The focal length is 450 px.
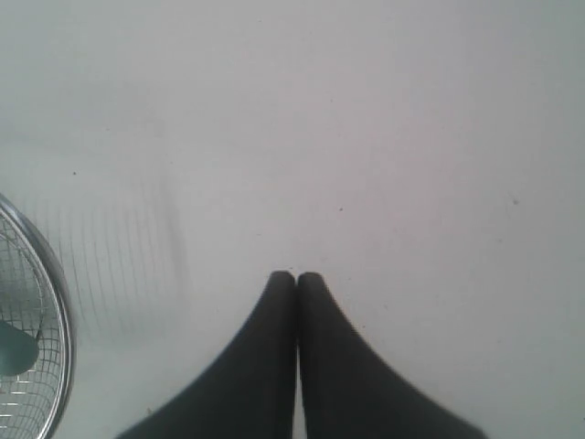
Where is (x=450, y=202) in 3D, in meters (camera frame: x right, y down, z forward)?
(0.096, 0.001, 0.273)

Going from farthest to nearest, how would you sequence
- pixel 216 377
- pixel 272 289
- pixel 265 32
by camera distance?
1. pixel 265 32
2. pixel 272 289
3. pixel 216 377

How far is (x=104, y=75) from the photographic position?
0.891 feet

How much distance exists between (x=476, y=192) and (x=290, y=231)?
0.115 meters

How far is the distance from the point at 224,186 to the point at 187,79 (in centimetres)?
6.7

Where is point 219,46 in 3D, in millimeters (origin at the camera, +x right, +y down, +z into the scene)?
(-42, -92, 269)

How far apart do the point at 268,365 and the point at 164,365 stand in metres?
0.229

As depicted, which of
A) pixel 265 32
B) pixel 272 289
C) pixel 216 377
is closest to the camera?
pixel 216 377

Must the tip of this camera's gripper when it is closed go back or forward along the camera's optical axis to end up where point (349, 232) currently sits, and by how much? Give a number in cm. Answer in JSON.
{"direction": "forward", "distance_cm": 15.5}

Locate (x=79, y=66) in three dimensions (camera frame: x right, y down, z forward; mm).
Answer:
(-127, -80, 271)

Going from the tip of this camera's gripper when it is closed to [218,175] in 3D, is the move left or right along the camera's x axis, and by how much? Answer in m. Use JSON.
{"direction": "left", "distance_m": 0.044}

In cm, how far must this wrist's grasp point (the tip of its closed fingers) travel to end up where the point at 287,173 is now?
16.1

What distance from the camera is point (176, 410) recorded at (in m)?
0.066

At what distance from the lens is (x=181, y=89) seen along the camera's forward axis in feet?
0.891

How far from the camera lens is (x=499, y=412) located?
282 mm

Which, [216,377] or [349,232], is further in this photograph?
[349,232]

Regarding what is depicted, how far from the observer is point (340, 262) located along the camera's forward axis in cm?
27.6

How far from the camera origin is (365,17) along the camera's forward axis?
0.266m

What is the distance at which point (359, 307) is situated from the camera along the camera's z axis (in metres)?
0.278

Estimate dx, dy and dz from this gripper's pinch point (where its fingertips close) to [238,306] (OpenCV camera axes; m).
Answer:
(-0.032, 0.034, 0.158)

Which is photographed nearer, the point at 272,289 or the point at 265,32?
the point at 272,289

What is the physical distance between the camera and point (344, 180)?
0.274 metres

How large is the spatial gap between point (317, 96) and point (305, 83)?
10mm

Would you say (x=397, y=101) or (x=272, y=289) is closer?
(x=272, y=289)

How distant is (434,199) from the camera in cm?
27.3

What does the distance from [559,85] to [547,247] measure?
3.78 inches
